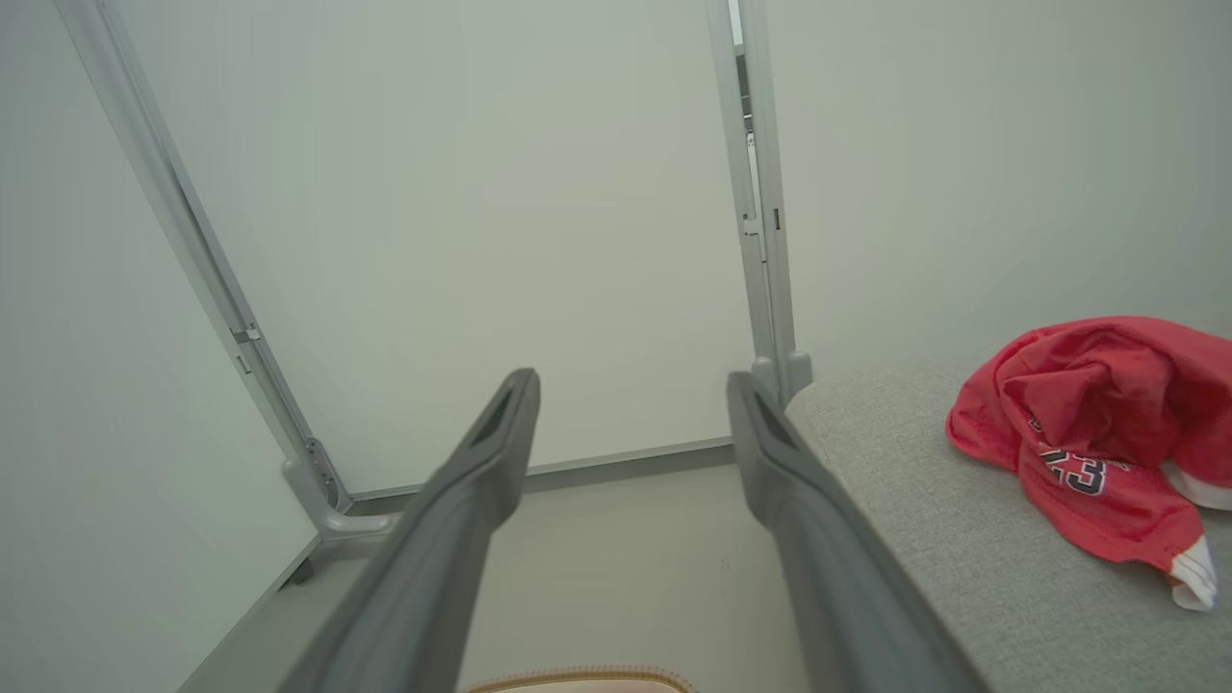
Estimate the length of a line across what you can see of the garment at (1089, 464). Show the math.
Physical size ~ 13.1 cm
Opposite edges: (1075, 544), (1115, 318)
Size in pixels = sqrt((1115 - 1075)**2 + (544 - 318)**2) = 230 px
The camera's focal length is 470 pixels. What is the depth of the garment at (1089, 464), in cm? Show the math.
Depth = focal length * physical size / size in pixels = 470 * 13.1 / 230 = 26.8 cm
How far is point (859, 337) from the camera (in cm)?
84.0
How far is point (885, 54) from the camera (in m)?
0.689
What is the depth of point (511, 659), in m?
0.677
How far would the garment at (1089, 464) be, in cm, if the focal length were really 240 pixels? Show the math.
Depth = focal length * physical size / size in pixels = 240 * 13.1 / 230 = 13.7 cm
